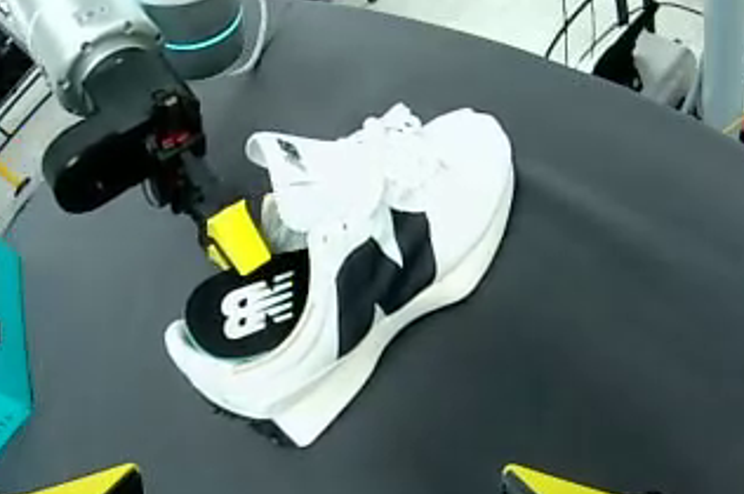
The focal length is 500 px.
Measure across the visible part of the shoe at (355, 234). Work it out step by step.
Physical span ≈ 23.9 cm
Opposite edges: (273, 424), (409, 114)
Span in the image = √((409 − 273)² + (424 − 114)²) = 339 px
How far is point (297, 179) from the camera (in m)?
0.275
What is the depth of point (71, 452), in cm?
45.9
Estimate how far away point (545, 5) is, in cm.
165.5
